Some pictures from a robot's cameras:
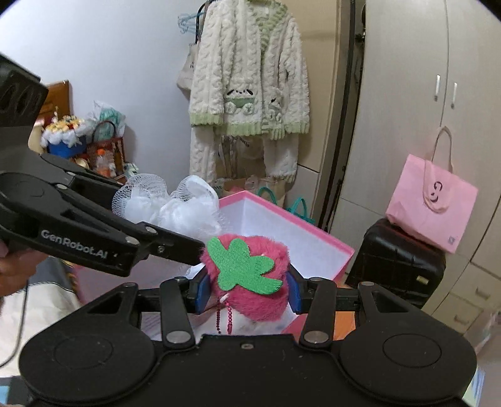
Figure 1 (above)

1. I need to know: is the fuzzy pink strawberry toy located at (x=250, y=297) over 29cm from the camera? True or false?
False
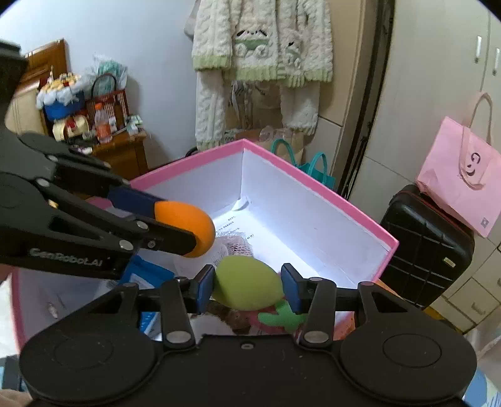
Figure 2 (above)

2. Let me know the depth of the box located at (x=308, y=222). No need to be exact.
25cm
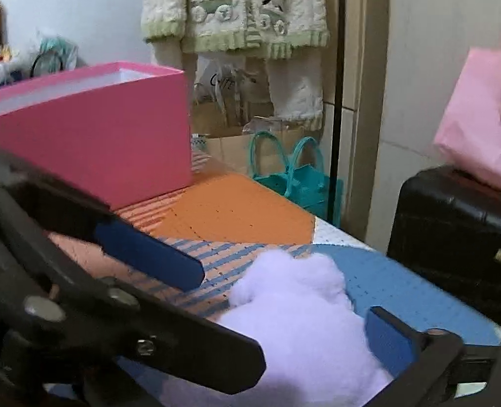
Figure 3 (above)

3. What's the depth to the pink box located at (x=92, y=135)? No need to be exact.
28cm
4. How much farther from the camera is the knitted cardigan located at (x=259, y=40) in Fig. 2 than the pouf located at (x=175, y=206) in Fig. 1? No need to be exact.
46cm
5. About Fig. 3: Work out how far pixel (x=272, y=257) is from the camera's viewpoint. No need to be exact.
20cm
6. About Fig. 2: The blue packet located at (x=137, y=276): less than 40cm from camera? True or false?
True
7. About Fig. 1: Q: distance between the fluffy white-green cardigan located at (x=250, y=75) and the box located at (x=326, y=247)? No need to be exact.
77cm
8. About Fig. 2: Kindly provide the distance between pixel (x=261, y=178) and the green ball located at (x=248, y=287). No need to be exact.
16cm
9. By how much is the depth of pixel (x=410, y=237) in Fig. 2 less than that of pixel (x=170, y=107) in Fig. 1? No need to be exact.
68cm
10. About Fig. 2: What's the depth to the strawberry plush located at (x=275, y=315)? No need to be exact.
18cm
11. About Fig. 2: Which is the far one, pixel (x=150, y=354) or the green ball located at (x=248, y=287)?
The green ball located at (x=248, y=287)
